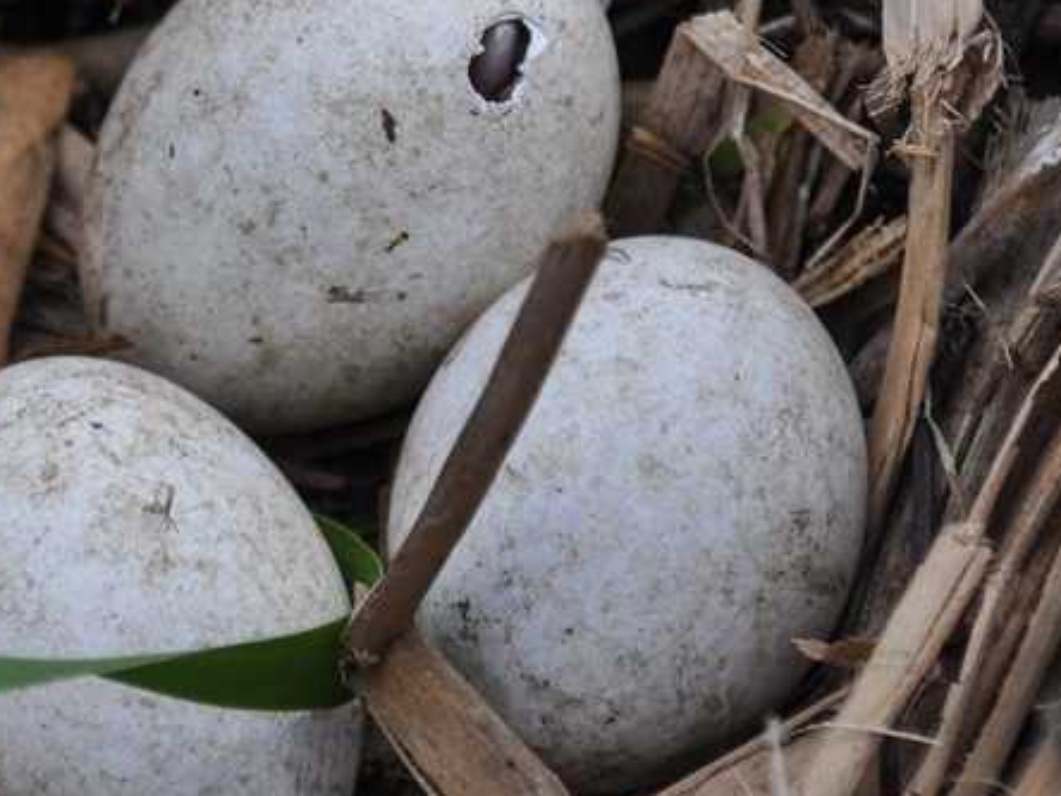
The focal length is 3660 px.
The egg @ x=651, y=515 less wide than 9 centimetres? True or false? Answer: true
